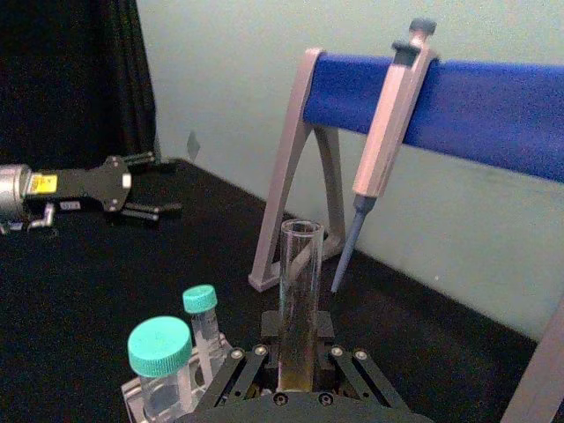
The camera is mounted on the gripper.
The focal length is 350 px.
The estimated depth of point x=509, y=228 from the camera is 358 mm.
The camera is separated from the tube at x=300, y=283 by 131 mm.
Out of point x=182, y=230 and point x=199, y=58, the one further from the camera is point x=199, y=58.
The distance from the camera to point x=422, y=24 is 250 mm.
